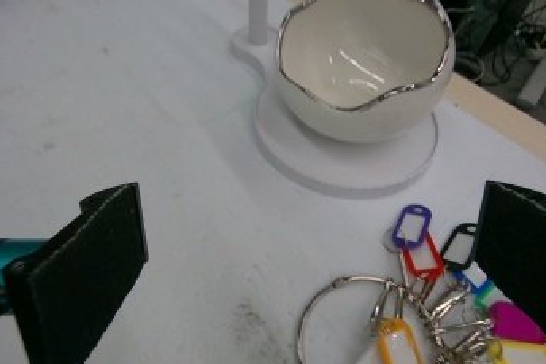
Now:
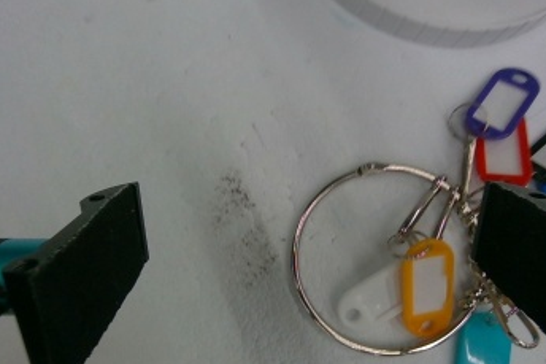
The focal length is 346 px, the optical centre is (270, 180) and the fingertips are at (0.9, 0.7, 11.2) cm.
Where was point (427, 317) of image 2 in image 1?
out of view
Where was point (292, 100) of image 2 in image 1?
[278, 245]
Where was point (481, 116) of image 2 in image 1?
[402, 236]
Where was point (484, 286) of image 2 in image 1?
[445, 354]
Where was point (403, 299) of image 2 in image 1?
out of view
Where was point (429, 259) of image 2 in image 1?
[394, 334]
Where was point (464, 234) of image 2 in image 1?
[418, 318]
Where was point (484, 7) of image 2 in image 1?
[382, 173]
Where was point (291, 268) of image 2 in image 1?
out of view
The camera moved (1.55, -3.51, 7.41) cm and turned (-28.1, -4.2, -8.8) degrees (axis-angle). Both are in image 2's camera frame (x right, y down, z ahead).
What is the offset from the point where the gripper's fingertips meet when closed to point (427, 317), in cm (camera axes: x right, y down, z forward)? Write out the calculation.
In image 1: out of view, so can't triangulate
Depth ≈ 14.9 cm
Right of the camera = (x - centre x) × depth / focal length = (427 - 270) × 14.9 / 346 = 6.8 cm
Down from the camera = (y - centre y) × depth / focal length = (317 - 180) × 14.9 / 346 = 5.9 cm
From the fingertips = (right, down, depth) - fingertips = (6.8, 5.9, 14.9) - (0.9, 0.7, 11.2) = (5.9, 5.2, 3.7) cm
Between the fingers? no
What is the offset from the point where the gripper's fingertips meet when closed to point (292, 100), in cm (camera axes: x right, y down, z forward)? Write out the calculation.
In image 1: (278, 245)
Lens distortion: small
With the camera's turn undone = (278, 245) rotated by (28.1, 4.2, 8.8) degrees = (308, 74)
Parallax in y = 74 - 100 = -26 px
Pixels from centre = 74 - 180 = -106 px
Depth = (focal length × move down - pixels from centre × move ahead) / parallax = (346 × (-3.51) - (-106) × 7.41) / (-26) = (-1214.46 - (-785.46)) / (-26) = -429 / (-26) = 16.5 cm
Right of the camera = (x - centre x) × depth / focal length = (292 - 270) × 16.5 / 346 = 1.0 cm
Down from the camera = (y - centre y) × depth / focal length = (100 - 180) × 16.5 / 346 = -3.8 cm
From the fingertips = (right, down, depth) - fingertips = (1.0, -3.8, 16.5) - (0.9, 0.7, 11.2) = (0.1, -4.5, 5.3) cm
Between the fingers? no
